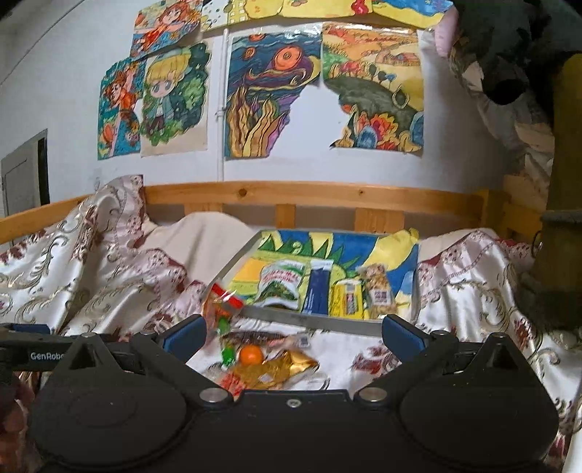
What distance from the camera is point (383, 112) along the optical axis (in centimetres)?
58.9

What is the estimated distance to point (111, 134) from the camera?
29.33 inches

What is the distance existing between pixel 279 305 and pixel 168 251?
0.290 m

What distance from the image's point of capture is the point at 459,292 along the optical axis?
1.165 ft

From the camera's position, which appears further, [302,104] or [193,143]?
[193,143]

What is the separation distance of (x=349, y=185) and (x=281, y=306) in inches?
12.83

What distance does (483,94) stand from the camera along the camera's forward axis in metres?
0.388

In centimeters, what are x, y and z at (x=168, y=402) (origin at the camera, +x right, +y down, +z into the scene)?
(-2.8, 3.3, 4.8)

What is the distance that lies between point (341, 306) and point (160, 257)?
37.4 centimetres

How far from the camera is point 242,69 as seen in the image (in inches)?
24.18

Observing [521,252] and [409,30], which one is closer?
[521,252]

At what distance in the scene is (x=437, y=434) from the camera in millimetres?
39

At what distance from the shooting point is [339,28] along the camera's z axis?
0.534 metres

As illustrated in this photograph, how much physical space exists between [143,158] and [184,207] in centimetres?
26.7

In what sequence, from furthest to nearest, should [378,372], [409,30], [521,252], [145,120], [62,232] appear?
[145,120], [409,30], [62,232], [521,252], [378,372]

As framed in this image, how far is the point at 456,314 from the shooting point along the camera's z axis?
0.325 metres

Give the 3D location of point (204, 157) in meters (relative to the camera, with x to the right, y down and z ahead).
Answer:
(-0.254, -0.264, 0.711)

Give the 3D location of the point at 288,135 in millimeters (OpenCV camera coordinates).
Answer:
(-14, -295, 654)

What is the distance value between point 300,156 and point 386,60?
13.83 inches

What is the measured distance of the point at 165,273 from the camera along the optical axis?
47.9 centimetres

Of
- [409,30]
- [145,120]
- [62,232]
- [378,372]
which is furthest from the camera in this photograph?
[145,120]

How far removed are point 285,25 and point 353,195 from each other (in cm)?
51.6
